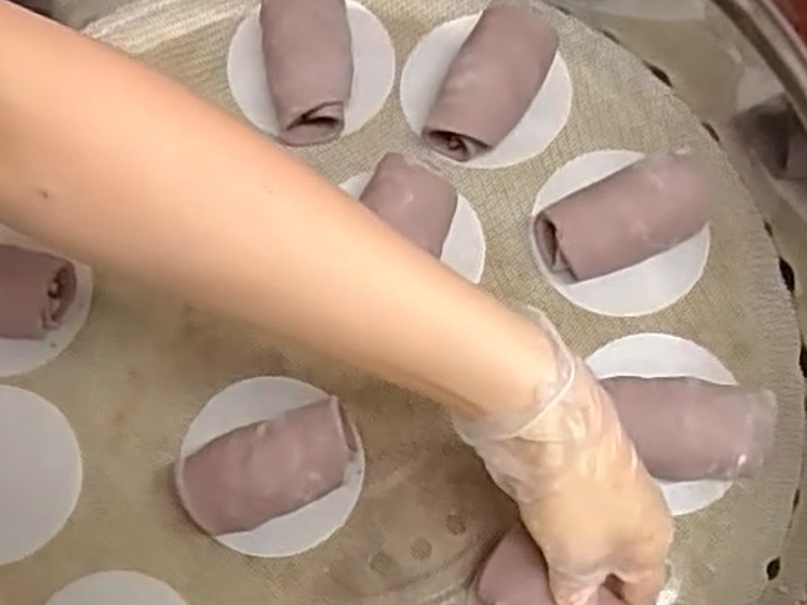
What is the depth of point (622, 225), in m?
0.46
